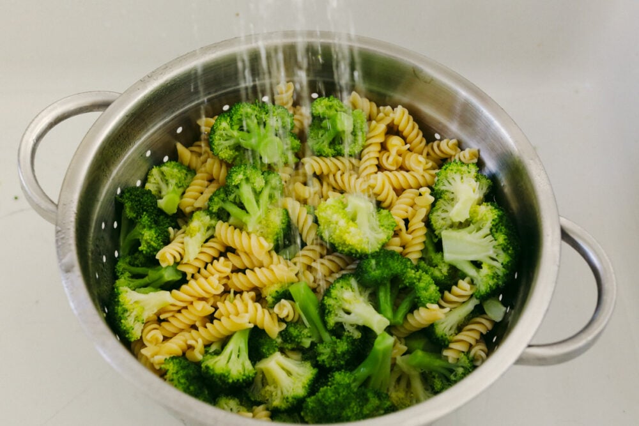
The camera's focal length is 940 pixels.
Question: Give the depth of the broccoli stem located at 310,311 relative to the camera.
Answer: 0.472 m.

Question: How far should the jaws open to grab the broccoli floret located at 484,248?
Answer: 0.046 m.

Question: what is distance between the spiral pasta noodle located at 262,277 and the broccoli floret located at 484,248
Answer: 0.113 m.

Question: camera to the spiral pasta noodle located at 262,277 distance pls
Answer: 0.477 m.

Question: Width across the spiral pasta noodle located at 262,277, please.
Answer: 0.010 m.

